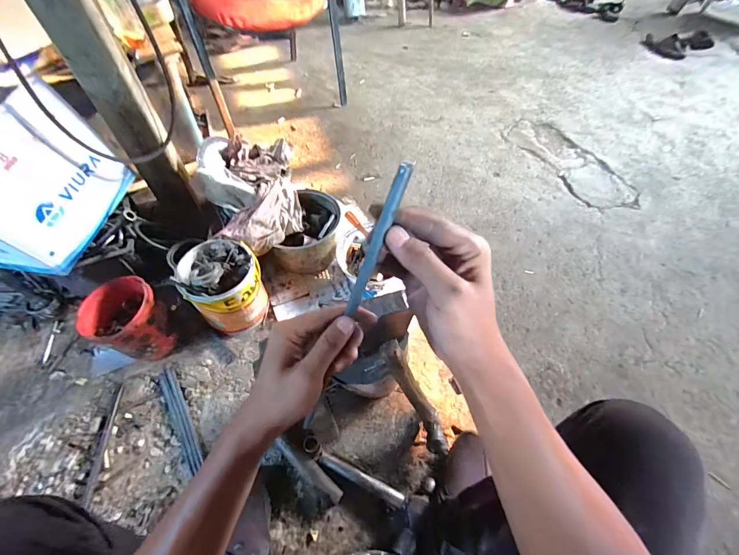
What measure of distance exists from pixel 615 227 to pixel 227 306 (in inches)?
50.05

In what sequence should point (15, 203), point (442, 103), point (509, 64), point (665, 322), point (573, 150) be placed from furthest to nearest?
point (509, 64) > point (442, 103) > point (573, 150) > point (665, 322) > point (15, 203)

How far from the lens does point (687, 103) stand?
5.618 feet

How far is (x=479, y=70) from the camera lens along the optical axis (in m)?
1.86

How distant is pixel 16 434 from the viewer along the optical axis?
0.77 meters

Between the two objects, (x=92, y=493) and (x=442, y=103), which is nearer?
(x=92, y=493)

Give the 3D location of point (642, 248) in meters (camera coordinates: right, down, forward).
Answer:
(0.902, -0.095, 1.116)

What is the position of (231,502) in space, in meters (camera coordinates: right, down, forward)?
(-0.111, 0.181, 0.273)

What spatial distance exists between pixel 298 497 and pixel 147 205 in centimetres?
93.5

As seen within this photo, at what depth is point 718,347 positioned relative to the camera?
35.50 inches

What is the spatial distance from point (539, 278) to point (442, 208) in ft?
1.35

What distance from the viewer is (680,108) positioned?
168.8cm

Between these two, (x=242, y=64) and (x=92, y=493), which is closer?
(x=92, y=493)

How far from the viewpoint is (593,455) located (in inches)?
13.78

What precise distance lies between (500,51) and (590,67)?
51.5cm

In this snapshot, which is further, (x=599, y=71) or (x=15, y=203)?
(x=599, y=71)

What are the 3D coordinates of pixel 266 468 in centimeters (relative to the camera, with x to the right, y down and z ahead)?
(-22.3, 41.3, 73.2)

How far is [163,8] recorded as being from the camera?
105.0 centimetres

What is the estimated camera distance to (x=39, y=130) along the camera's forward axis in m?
0.70

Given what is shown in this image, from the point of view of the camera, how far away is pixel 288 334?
0.28m

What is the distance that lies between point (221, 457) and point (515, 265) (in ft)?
3.29

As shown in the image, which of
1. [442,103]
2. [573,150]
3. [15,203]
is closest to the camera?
[15,203]

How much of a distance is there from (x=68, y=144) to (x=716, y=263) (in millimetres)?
1819
